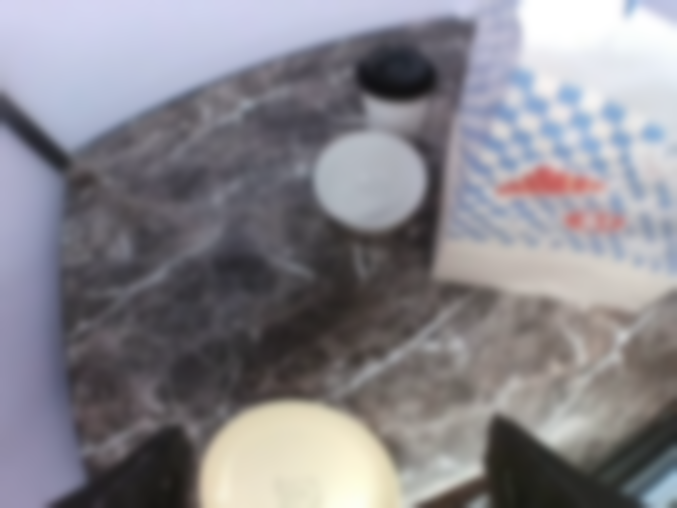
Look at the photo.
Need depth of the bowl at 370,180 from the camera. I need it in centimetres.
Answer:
around 41.5 centimetres
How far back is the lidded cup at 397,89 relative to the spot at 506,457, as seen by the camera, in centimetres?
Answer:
around 26.3 centimetres
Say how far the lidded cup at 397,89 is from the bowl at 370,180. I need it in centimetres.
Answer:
around 11.3 centimetres
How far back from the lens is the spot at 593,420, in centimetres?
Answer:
around 29.8 centimetres
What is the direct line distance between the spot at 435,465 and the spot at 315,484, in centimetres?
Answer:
around 12.1 centimetres
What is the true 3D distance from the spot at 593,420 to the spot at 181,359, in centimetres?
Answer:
around 47.4 centimetres
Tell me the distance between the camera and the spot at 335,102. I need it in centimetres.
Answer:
around 49.4 centimetres
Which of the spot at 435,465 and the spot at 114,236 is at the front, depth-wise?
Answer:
the spot at 435,465
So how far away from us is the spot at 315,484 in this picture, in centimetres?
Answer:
around 31.3 centimetres
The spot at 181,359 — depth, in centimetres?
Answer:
around 38.2 centimetres
